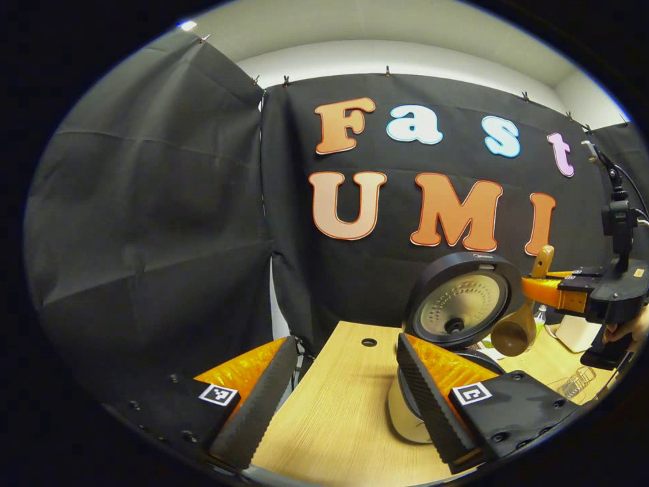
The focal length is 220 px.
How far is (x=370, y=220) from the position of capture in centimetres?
84.6

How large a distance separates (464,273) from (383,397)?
15.86 inches

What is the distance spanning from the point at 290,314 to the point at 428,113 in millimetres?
1295

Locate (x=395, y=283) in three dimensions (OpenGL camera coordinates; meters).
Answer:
(0.290, -0.186, -0.845)

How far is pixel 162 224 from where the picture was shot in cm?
50.1

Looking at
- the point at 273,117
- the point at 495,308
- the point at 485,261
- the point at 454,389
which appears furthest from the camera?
the point at 273,117

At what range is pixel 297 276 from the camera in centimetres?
106.6

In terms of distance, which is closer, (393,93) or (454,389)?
(454,389)

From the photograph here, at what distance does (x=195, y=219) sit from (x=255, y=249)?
34.7 cm

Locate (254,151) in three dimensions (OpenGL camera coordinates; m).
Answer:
(-0.345, 0.503, -0.921)

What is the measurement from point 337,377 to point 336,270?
540 mm

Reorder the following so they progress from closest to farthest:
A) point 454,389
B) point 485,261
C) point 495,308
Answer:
point 454,389 < point 485,261 < point 495,308

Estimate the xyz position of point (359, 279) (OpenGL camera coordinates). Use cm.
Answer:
(14.9, -17.7, -91.1)

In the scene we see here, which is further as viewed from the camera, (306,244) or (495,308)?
(306,244)

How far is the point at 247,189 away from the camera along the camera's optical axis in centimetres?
89.8

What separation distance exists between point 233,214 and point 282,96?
0.793 meters

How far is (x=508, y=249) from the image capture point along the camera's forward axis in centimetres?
64.9

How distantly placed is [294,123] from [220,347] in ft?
3.847

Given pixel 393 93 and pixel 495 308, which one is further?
pixel 393 93

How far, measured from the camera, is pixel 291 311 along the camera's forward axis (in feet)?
3.512

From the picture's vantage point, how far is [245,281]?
85.7 cm

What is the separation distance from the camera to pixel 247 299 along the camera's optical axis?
87.0 cm

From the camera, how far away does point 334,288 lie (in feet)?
3.234
